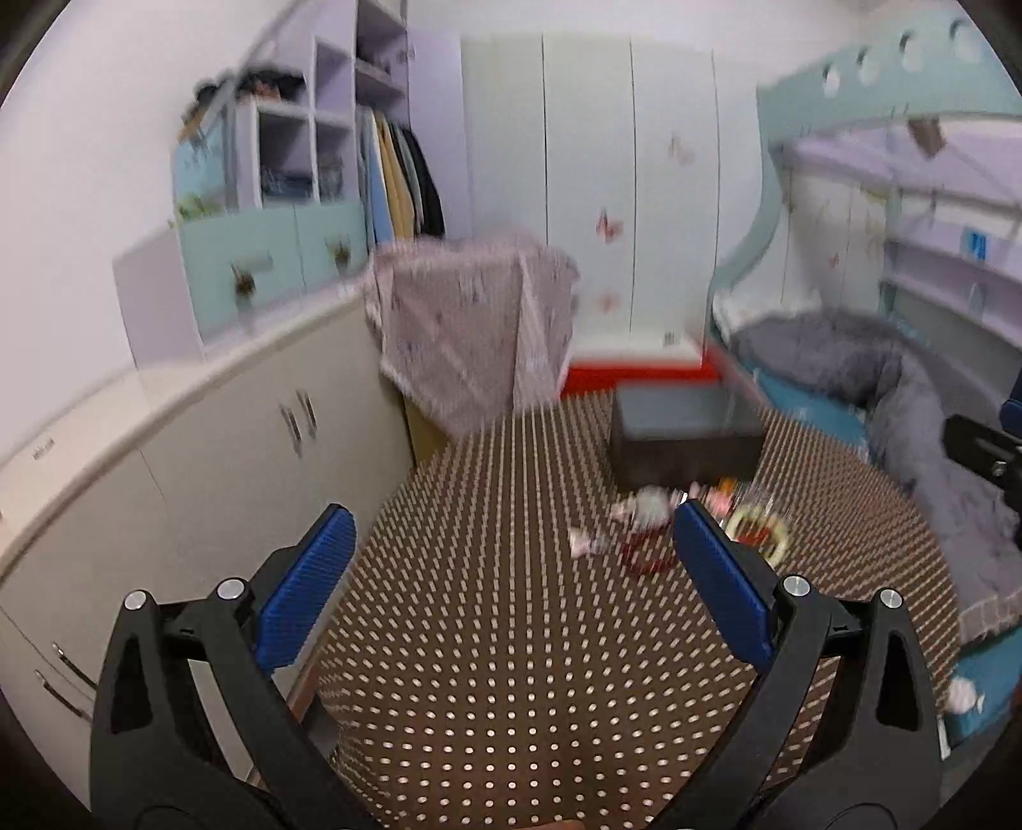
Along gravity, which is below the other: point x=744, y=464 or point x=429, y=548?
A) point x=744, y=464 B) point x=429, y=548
B
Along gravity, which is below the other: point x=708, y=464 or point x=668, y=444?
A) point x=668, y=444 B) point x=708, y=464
B
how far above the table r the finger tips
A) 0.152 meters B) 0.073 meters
A
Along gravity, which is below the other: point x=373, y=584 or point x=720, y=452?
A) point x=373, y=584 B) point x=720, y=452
A
